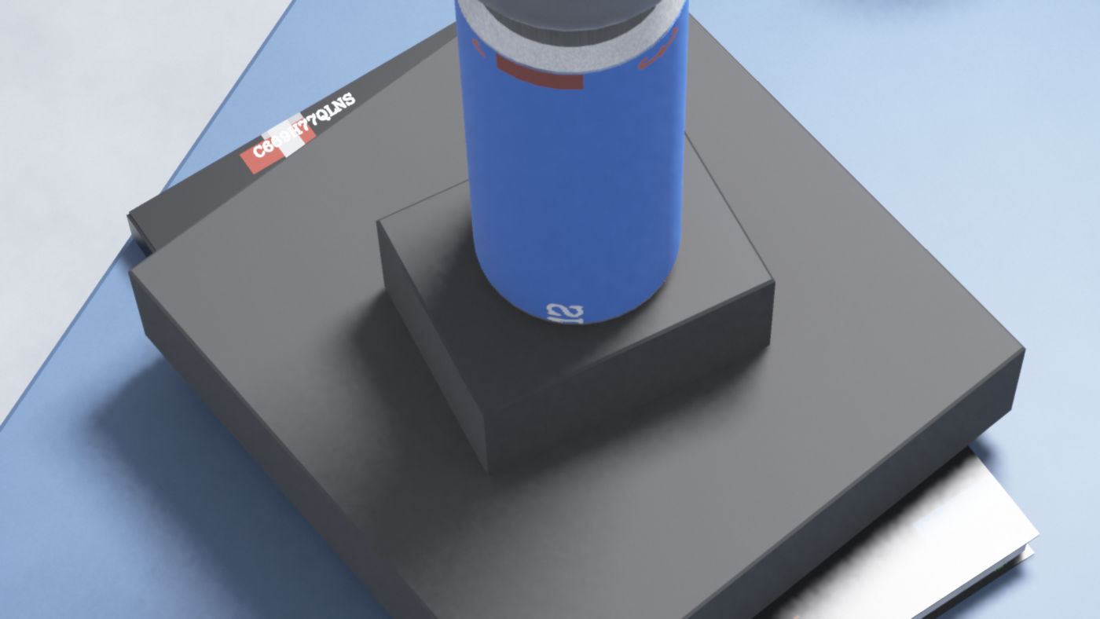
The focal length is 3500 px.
Operator: Estimate depth: pixel [324, 496].
Robot: about 912 millimeters
Operator: Give me the depth of pixel [147, 616].
Robot: about 954 millimeters
Operator: How far is it from pixel [155, 219] over to pixel [548, 400]?
Robot: about 161 millimeters
Operator: Distance between pixel [460, 191] and pixel [759, 86] please
Robot: about 104 millimeters
Operator: how far is it pixel [147, 616] to pixel [324, 496]
Robot: about 75 millimeters
Operator: Find the distance between pixel [460, 191] and the camera.
Robot: about 905 millimeters
